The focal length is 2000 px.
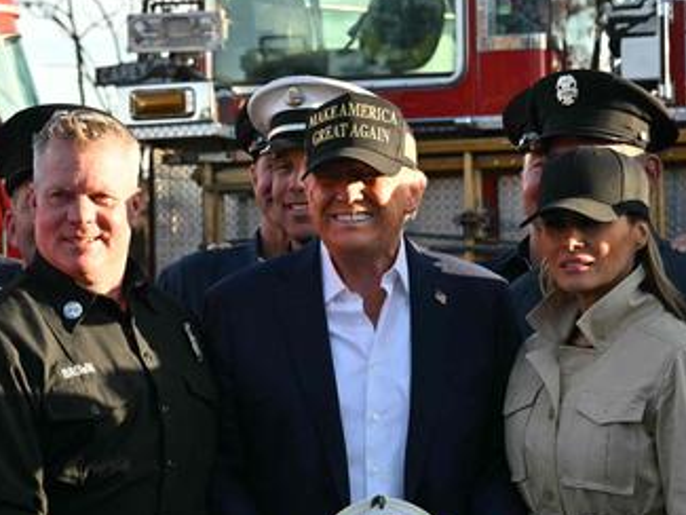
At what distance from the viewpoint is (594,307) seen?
15.2ft

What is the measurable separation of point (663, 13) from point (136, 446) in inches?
185

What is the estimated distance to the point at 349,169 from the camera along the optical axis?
186 inches

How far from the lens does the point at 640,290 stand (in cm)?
472

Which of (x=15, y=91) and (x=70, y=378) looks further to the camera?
(x=15, y=91)

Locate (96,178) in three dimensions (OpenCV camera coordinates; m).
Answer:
(-0.55, -0.18, 4.48)

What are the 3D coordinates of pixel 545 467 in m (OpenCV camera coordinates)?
(0.46, 0.48, 4.57)

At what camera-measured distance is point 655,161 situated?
18.7 feet

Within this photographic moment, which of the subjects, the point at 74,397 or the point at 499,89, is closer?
the point at 74,397

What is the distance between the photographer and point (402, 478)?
4.64m

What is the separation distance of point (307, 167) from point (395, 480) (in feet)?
2.54

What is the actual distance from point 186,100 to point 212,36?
34cm

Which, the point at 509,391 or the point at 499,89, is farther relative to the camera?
the point at 499,89

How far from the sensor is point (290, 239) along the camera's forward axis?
6.13 meters

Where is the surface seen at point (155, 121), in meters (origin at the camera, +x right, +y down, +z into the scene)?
(-0.76, -0.55, 8.06)

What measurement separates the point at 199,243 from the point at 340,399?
3.76 metres

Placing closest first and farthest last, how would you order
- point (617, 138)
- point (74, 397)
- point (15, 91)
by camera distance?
point (74, 397) < point (617, 138) < point (15, 91)

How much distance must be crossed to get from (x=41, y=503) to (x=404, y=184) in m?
1.17

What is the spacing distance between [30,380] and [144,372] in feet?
0.93

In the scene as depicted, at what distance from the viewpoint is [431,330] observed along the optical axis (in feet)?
15.6

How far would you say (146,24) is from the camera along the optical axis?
8.29 metres

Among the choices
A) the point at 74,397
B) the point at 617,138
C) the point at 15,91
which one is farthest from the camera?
the point at 15,91

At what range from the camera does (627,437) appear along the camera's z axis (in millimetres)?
4458
